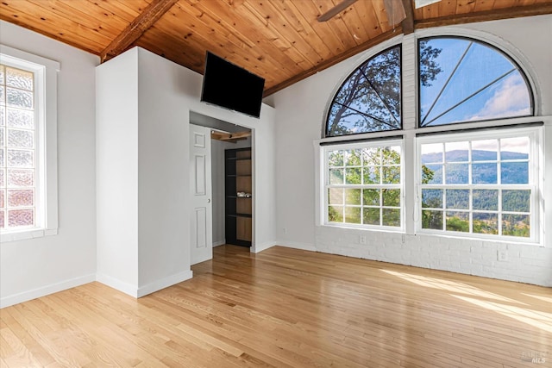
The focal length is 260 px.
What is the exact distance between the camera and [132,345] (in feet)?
6.80

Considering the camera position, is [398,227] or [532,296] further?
[398,227]

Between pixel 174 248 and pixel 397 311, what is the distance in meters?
2.66

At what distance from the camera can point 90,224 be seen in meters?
3.37

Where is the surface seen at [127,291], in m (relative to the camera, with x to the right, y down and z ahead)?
(-1.72, 1.25, 3.01)

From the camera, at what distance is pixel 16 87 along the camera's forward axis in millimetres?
2879

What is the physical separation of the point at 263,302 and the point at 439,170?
126 inches

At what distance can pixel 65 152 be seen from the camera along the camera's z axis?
3156 millimetres

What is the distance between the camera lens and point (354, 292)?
3.05 m

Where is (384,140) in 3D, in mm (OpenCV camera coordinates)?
(1761, -702, 4234)

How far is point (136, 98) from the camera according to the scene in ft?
9.70

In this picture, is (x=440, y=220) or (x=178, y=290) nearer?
(x=178, y=290)

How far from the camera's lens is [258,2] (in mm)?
3148

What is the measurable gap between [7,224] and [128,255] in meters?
1.27

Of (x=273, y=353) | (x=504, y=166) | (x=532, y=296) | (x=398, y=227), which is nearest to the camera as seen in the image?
(x=273, y=353)

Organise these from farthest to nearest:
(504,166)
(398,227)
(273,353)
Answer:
(398,227), (504,166), (273,353)

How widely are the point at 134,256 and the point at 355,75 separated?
14.5 feet

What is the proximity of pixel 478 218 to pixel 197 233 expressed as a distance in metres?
4.13

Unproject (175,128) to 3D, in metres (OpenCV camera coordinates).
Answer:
(-1.30, -0.71, 3.37)

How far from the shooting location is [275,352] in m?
1.98

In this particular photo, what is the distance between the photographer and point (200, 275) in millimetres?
3607

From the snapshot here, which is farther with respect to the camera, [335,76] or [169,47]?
[335,76]

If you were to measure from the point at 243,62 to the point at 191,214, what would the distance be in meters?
2.60
